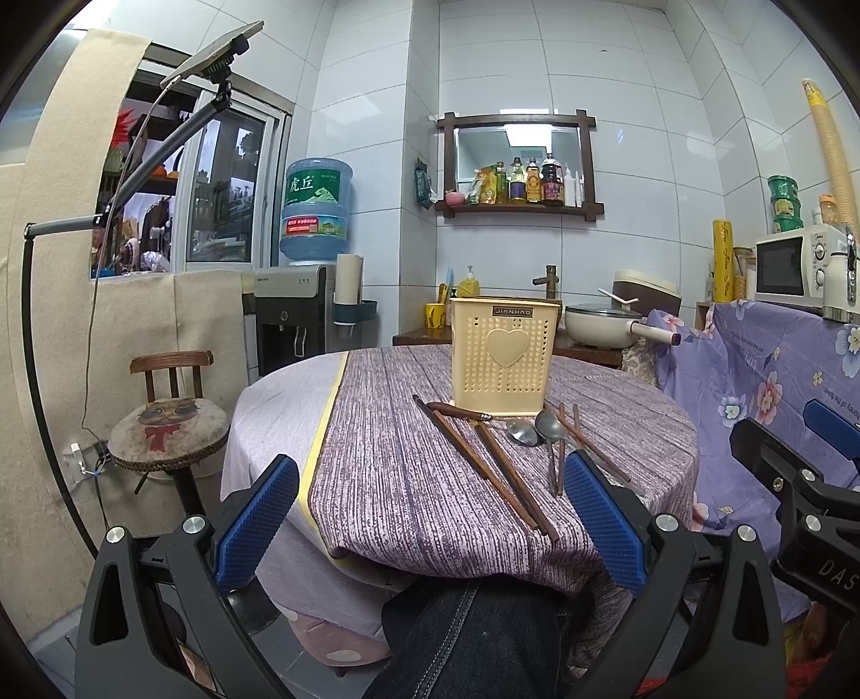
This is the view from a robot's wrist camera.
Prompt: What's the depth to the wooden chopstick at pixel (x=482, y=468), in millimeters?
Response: about 301mm

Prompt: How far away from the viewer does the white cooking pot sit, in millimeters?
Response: about 940mm

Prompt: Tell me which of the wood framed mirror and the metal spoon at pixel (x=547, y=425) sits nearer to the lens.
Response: the metal spoon

